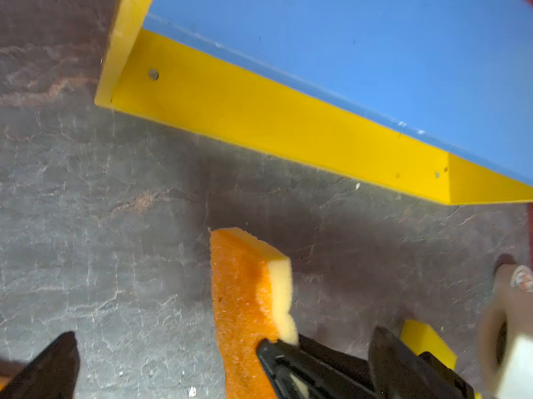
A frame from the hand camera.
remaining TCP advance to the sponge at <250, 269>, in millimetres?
Roughly 64 millimetres

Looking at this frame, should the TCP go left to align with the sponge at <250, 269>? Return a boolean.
False

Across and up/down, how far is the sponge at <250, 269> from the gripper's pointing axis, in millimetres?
Right 15 millimetres, down 32 millimetres

